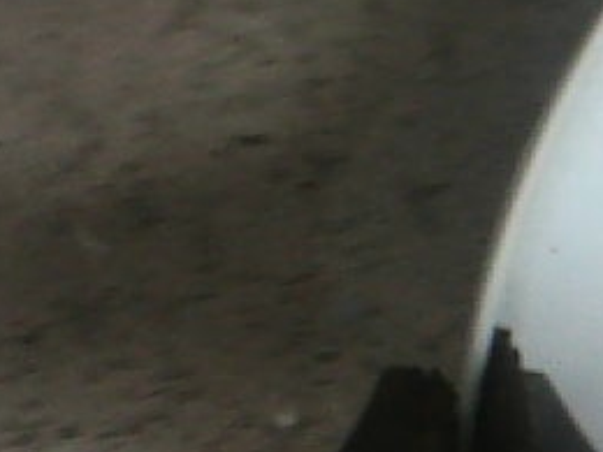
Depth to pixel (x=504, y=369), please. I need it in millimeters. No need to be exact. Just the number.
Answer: 119
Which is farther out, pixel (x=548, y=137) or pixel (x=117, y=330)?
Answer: pixel (x=117, y=330)
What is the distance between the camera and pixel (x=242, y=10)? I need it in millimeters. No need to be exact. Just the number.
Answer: 199
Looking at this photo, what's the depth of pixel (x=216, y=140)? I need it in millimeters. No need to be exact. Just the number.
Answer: 199
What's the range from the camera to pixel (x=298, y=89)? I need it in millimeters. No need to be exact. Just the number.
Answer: 199
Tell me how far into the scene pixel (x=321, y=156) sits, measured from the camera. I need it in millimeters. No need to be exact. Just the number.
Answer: 199
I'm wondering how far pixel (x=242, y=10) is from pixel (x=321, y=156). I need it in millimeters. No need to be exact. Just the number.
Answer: 28
